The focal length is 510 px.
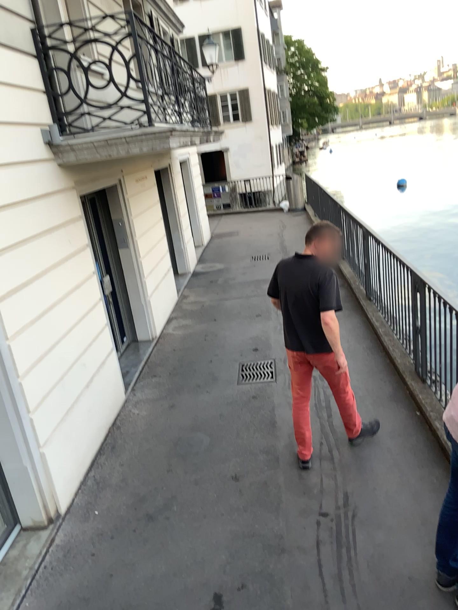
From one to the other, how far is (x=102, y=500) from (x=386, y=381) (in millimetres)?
2780

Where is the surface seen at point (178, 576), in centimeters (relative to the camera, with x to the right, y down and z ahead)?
(-30, 163, 303)

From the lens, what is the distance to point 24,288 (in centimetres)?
352

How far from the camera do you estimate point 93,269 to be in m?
4.93

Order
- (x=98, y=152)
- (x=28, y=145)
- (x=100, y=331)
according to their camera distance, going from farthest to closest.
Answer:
1. (x=100, y=331)
2. (x=98, y=152)
3. (x=28, y=145)

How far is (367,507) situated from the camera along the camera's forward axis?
132 inches

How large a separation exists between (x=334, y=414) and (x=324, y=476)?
0.67 metres

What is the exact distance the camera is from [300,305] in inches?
134

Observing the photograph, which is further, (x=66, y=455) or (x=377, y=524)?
(x=66, y=455)

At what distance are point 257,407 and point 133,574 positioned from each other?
2056 millimetres

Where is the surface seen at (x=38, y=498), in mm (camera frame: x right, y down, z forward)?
(-1322, 1345, 3500)

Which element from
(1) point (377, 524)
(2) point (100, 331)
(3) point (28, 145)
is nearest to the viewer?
(1) point (377, 524)

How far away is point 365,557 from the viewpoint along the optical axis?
298 cm

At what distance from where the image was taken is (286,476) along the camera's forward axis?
3.77 meters

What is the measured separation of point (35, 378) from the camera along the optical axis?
3.54 m

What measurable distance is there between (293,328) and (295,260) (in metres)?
0.48

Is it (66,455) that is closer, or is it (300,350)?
(300,350)

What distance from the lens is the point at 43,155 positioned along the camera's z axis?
4121mm

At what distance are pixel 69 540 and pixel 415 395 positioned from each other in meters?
3.01

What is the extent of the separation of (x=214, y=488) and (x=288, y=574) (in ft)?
3.14

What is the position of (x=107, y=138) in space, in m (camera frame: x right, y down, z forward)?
(-1.04, -1.40, 4.32)

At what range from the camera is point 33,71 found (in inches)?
158
